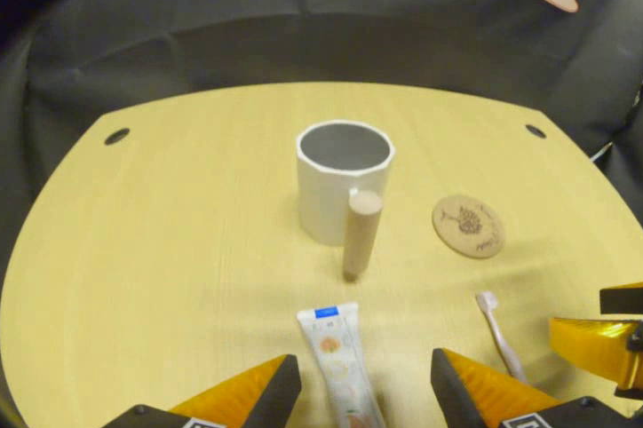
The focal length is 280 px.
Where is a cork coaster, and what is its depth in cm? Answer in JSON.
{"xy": [466, 222], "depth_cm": 27.9}
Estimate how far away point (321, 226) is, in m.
0.221
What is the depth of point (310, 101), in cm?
40.5
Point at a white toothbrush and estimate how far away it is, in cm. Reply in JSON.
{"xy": [487, 300], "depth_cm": 21.8}
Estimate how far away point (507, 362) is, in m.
0.184
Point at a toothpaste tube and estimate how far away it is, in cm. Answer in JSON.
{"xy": [329, 324], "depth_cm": 18.4}
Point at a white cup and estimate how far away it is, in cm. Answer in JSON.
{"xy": [345, 151], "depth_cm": 23.2}
